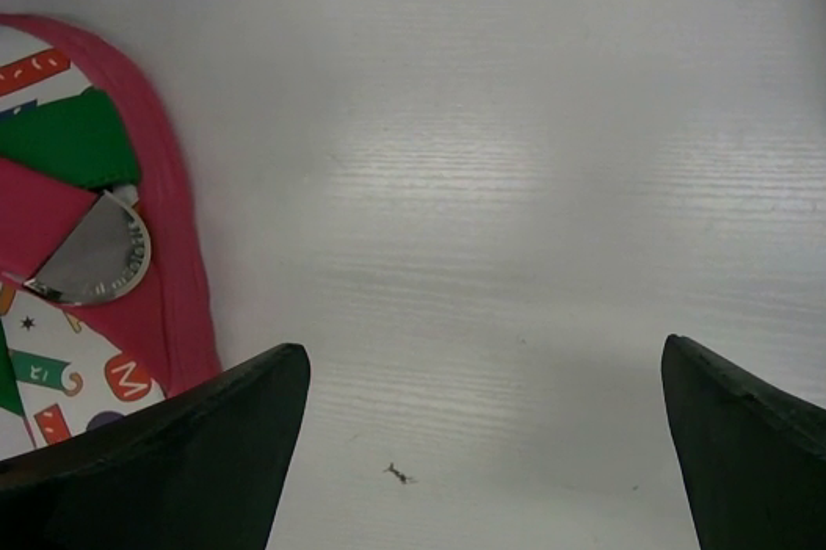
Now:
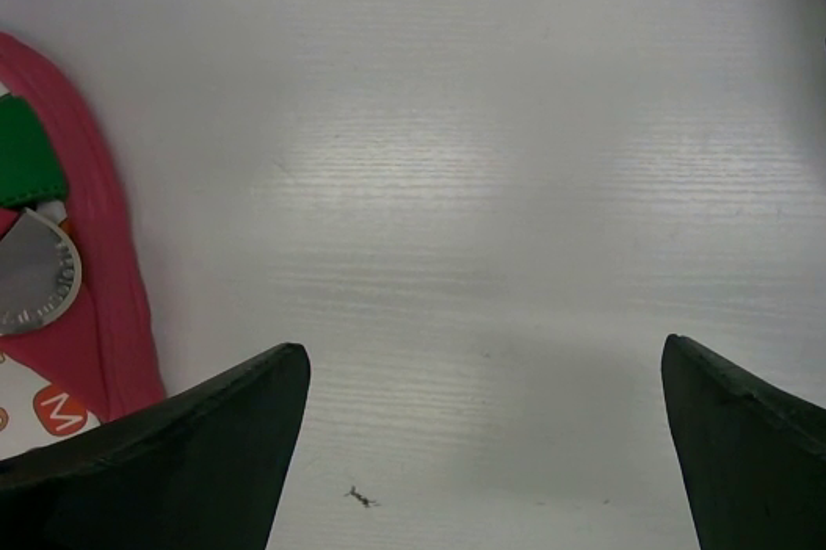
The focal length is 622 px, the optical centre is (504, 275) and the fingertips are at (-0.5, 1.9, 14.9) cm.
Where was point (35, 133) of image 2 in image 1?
[113, 123]
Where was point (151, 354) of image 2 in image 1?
[209, 331]
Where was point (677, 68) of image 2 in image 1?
[715, 66]
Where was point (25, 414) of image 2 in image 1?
[97, 379]
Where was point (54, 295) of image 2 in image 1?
[126, 270]
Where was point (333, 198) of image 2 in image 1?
[380, 187]
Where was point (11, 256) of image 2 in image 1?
[91, 233]
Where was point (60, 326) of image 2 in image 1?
[131, 300]
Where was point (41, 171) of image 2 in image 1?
[117, 157]
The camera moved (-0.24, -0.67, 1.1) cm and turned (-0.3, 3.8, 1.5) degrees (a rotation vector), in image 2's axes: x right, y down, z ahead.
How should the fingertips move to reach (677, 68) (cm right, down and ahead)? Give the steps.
Same point in image 1: (715, 66)
Lens distortion: small
With the camera's turn undone = (715, 66) rotated by (0.3, -3.8, -1.5) degrees = (665, 62)
Parallax in x = 665 - 677 = -12 px
Pixels from centre = 665 - 504 = 161 px
Depth = (focal length × move right - pixels from centre × move ahead) / parallax = (622 × (-0.24) - 161 × 1.1) / (-12) = (-149.28 - 177.1) / (-12) = -326.38 / (-12) = 27.2 cm
Right of the camera = (x - centre x) × depth / focal length = (677 - 504) × 27.2 / 622 = 7.6 cm
Down from the camera = (y - centre y) × depth / focal length = (68 - 275) × 27.2 / 622 = -9.1 cm
Offset = (right, down, depth) - fingertips = (7.6, -9.1, 27.2) - (-0.5, 1.9, 14.9) = (8.1, -11.0, 12.3) cm
Would the fingertips close on that exact spot? no
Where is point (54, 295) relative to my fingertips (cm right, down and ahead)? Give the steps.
Same point in image 1: (126, 270)
Lens distortion: small
With the camera's turn undone = (126, 270) rotated by (0.3, -3.8, -1.5) degrees = (67, 277)
Parallax in y = 277 - 295 = -18 px
Pixels from centre = 277 - 275 = 2 px
Depth = (focal length × move down - pixels from centre × move ahead) / parallax = (622 × (-0.67) - 2 × 1.1) / (-18) = (-416.74 - 2.2) / (-18) = -418.94 / (-18) = 23.3 cm
Right of the camera ≈ -17.1 cm
Down from the camera ≈ 0.8 cm
Offset = (right, down, depth) - fingertips = (-17.1, 0.8, 23.3) - (-0.5, 1.9, 14.9) = (-16.6, -1.1, 8.4) cm
Would the fingertips close on that exact spot? no
